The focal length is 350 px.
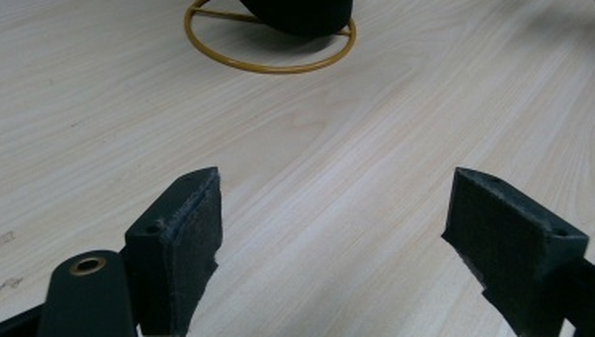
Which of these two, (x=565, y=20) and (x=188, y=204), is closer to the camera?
(x=188, y=204)

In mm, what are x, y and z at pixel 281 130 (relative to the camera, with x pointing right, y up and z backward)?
(-11, 26, -242)

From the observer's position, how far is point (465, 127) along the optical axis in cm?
26.0

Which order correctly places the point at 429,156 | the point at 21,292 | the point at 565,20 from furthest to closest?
1. the point at 565,20
2. the point at 429,156
3. the point at 21,292

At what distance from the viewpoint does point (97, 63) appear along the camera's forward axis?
0.274 metres

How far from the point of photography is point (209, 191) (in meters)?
0.089

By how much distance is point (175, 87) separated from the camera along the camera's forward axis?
26.3 cm

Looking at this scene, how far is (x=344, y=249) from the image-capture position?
0.188 m

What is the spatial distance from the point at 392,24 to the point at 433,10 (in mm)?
70

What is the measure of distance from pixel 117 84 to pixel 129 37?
6.6 cm

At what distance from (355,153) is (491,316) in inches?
4.73

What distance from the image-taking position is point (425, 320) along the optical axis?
0.166m

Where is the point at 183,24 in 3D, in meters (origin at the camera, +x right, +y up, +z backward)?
(-0.105, 0.132, -0.320)

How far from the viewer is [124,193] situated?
200mm

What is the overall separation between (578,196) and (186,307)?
0.847 ft

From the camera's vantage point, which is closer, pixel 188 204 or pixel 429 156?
pixel 188 204

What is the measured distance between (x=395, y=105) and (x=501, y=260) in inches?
8.12

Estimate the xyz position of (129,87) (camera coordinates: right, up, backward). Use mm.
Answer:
(-125, 60, -259)

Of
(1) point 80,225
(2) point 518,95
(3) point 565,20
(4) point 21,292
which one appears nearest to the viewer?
(4) point 21,292

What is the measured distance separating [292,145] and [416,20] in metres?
0.234

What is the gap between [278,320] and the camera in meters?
0.162

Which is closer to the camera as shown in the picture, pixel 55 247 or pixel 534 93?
pixel 55 247

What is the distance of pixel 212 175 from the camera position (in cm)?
9.4
